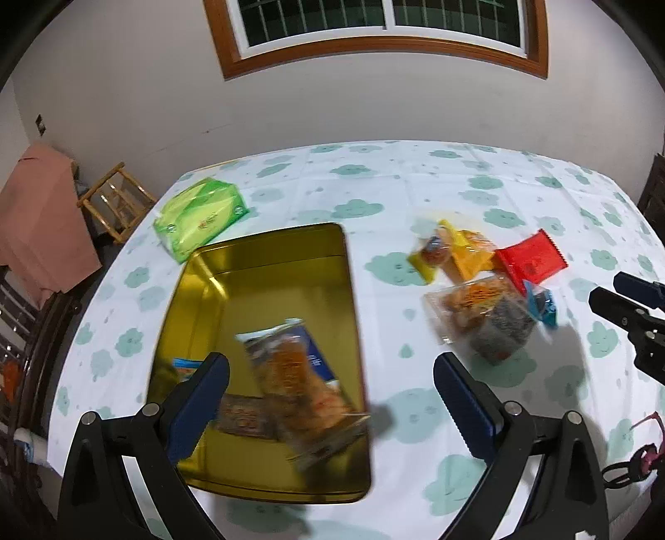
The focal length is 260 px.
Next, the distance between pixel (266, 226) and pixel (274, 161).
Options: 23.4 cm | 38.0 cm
23.4 cm
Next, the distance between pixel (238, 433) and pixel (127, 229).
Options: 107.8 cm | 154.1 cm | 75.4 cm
154.1 cm
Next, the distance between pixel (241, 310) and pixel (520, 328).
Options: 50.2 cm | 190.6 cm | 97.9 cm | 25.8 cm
25.8 cm
